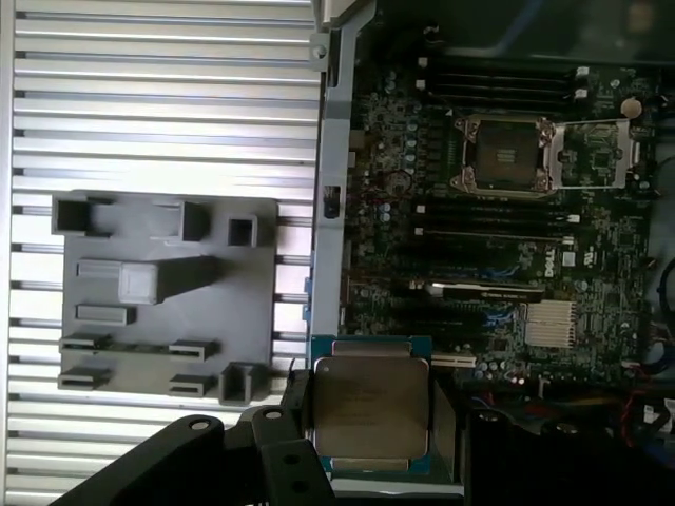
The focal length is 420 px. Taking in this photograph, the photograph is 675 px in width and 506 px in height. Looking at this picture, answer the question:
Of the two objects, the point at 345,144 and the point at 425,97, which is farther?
the point at 425,97

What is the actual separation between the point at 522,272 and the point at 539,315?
44 mm

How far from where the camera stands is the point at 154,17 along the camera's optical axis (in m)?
0.420

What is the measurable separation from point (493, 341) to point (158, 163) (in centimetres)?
38.0

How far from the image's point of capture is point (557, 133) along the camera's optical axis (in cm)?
38.5

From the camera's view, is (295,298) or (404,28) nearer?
(404,28)

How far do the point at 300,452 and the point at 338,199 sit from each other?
17.9 centimetres

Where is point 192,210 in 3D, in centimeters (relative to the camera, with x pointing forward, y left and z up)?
(40.0, 14.0, 4.6)

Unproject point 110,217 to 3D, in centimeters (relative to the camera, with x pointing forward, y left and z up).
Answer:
(42.3, 23.4, 4.1)

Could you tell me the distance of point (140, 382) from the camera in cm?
42.9

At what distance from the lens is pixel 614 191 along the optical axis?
0.398 meters

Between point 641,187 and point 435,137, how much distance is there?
8.11 inches

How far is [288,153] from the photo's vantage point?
1.384 feet

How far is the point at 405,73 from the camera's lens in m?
0.394

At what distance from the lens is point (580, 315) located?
15.88 inches

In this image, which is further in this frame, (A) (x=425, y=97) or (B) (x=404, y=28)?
(A) (x=425, y=97)

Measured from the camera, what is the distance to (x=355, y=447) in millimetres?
156
